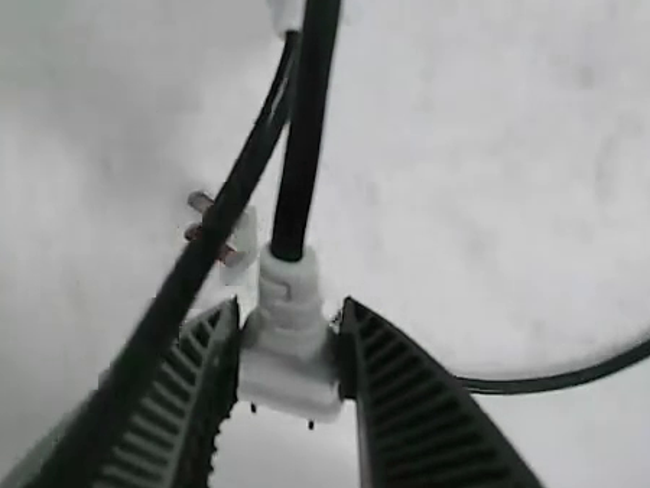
how much further is the spot at pixel (558, 236) than the spot at pixel (224, 51) from the cam
Report lengths in inches. Number only. -> 1.3
Let me know the depth of the spot at pixel (410, 254). Report lengths in inches. Number only. -> 7.6
How far is the spot at pixel (210, 403) from me, looking through this camera? Report lengths in inches. Number only. -> 4.0
